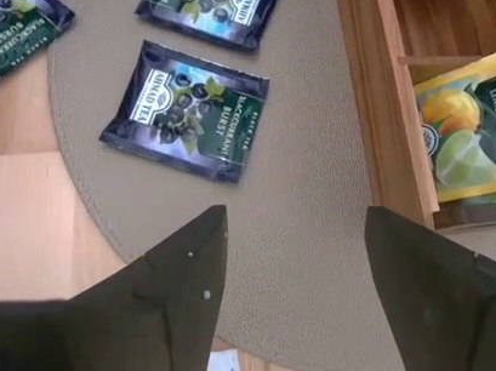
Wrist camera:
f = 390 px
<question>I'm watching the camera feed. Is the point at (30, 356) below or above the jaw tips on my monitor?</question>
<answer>Below</answer>
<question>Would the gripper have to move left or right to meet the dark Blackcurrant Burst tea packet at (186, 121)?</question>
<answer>Left</answer>
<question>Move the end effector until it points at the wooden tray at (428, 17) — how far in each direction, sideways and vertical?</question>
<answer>9.5 centimeters to the right; 4.9 centimeters up</answer>
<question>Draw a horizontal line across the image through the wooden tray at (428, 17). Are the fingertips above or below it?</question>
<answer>Below</answer>
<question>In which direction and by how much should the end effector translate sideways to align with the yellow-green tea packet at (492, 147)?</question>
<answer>9.5 centimeters to the right</answer>
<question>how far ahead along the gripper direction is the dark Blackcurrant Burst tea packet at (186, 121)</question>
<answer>11.0 centimeters</answer>
